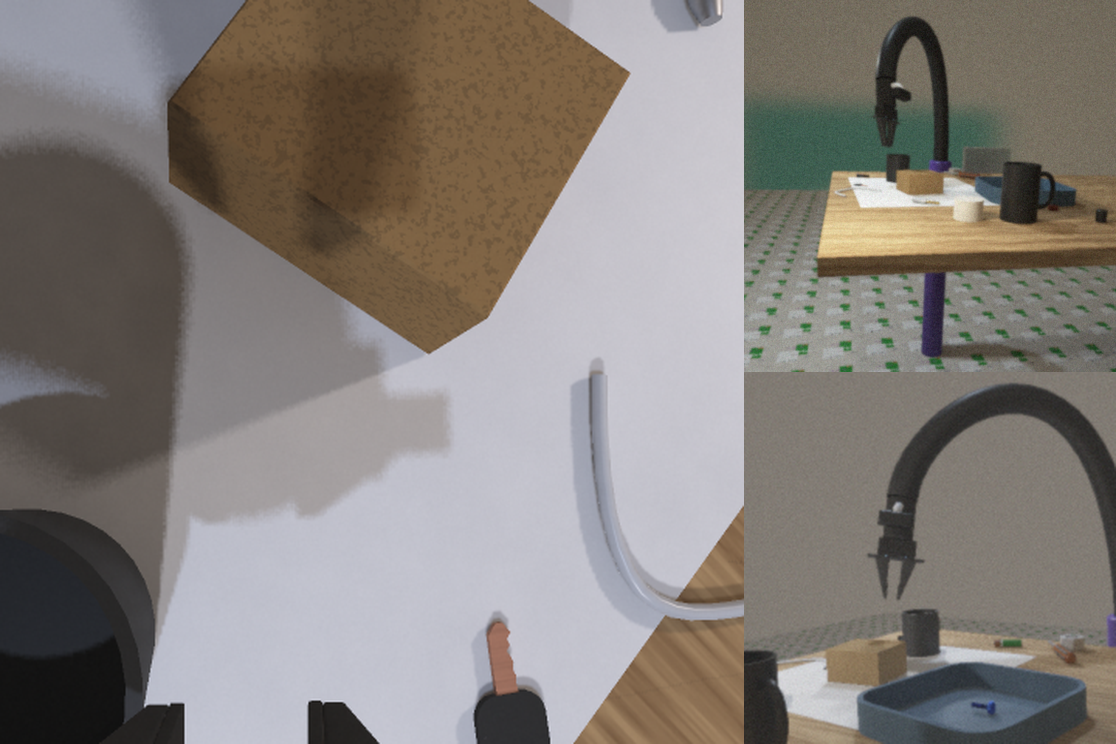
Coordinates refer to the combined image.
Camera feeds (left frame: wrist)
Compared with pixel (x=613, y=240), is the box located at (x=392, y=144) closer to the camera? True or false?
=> True.
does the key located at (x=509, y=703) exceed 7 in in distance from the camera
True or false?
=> True.
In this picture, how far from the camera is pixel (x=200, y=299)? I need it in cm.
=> The camera is separated from pixel (x=200, y=299) by 23.0 cm.
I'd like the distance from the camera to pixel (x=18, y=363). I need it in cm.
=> The estimated depth of pixel (x=18, y=363) from the camera is 21.5 cm.
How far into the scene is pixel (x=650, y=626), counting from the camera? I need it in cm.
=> The distance from the camera to pixel (x=650, y=626) is 24.6 cm.
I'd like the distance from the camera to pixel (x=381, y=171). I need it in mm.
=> The estimated depth of pixel (x=381, y=171) from the camera is 196 mm.
